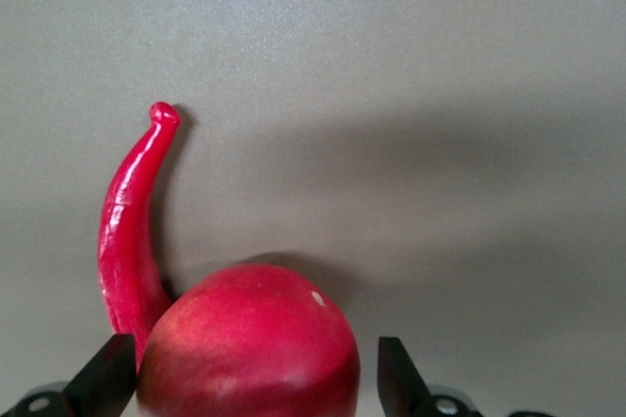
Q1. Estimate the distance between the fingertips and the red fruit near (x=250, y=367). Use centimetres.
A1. I'd put it at 4.7 centimetres.

